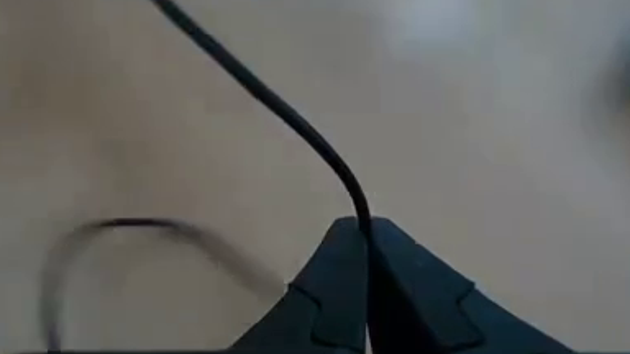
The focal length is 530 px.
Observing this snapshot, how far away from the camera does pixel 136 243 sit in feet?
0.513

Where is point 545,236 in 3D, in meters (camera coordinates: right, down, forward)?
(0.074, 0.019, 0.173)

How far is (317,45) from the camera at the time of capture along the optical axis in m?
0.210

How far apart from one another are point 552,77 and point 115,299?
0.593 feet

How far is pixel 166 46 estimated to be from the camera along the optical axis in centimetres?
20.1

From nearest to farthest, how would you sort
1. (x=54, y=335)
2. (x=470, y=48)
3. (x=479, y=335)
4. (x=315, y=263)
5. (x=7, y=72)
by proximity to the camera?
(x=479, y=335)
(x=315, y=263)
(x=54, y=335)
(x=7, y=72)
(x=470, y=48)

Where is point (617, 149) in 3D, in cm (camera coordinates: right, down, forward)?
(11.2, -1.0, 19.7)

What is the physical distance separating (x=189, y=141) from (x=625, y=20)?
20.6 centimetres

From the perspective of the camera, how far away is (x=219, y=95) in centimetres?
19.0

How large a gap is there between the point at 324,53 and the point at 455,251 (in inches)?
3.61

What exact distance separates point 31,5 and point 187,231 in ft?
0.391

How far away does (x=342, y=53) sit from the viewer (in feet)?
0.686

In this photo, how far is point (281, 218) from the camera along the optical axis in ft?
0.545

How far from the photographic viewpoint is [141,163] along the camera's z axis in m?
0.171

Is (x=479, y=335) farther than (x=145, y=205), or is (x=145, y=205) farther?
(x=145, y=205)

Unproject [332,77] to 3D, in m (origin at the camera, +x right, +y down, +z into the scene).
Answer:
(0.007, -0.038, 0.201)

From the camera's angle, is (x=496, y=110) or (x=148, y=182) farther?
(x=496, y=110)

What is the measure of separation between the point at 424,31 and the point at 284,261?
0.391ft

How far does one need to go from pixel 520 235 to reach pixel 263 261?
83 millimetres

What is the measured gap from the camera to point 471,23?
0.750ft

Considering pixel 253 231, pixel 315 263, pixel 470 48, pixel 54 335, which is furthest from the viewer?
pixel 470 48

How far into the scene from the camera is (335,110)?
0.632 ft

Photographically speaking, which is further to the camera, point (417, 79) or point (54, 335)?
point (417, 79)
